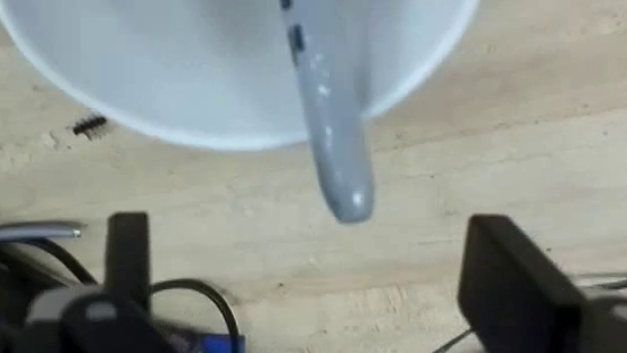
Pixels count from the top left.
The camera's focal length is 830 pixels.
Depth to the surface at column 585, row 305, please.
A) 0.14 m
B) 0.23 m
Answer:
A
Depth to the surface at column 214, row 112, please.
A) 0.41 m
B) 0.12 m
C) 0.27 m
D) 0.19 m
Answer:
D
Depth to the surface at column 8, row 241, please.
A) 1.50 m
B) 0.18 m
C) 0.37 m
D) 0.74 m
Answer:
C
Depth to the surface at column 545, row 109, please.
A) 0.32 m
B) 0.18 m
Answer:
A
